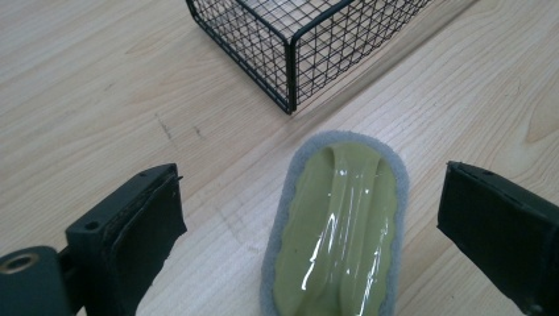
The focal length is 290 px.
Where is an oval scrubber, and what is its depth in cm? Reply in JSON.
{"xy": [331, 266], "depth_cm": 14.7}
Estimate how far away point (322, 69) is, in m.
0.25
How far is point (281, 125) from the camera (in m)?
0.23
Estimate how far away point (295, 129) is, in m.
0.23
